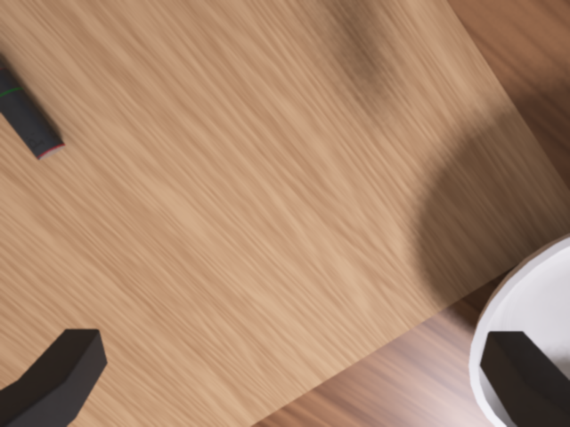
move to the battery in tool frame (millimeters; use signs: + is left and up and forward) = (+89, +56, +45)
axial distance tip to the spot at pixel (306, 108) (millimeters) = 51
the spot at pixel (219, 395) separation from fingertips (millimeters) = 90
